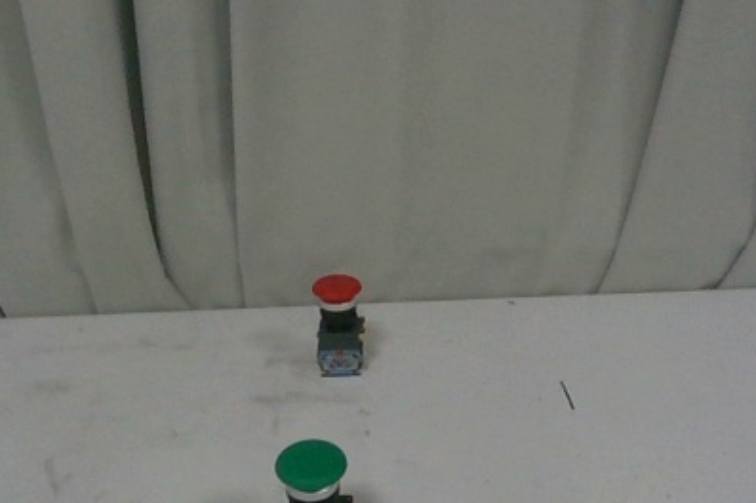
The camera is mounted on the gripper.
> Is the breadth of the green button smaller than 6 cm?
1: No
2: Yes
2
